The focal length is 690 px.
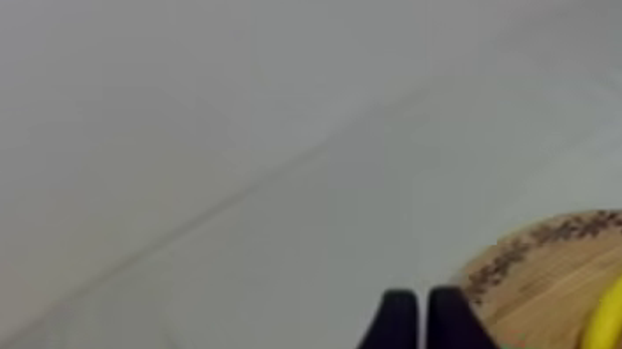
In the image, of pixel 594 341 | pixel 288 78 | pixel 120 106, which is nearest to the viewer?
pixel 594 341

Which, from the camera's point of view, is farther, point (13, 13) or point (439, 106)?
point (439, 106)

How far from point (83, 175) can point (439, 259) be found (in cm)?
34.3

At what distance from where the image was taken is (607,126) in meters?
0.66

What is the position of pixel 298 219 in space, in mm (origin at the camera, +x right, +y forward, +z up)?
(-12, 682, -45)

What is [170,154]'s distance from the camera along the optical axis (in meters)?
0.66

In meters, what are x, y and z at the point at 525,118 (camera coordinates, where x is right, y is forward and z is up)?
(0.226, 0.695, 0.060)

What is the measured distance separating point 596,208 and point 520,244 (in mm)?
87

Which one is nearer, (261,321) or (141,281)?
(261,321)

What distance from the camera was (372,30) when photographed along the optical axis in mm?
695

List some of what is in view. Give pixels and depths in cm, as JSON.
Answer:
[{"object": "board", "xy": [570, 238], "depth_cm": 57.4}]

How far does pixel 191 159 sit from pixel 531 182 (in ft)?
1.10

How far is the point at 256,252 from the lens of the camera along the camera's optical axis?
2.187 ft

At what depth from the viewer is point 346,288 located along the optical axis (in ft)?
2.01

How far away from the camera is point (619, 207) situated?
1.933ft

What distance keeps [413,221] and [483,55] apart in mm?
251

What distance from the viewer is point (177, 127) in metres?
0.65

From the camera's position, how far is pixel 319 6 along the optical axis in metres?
0.65
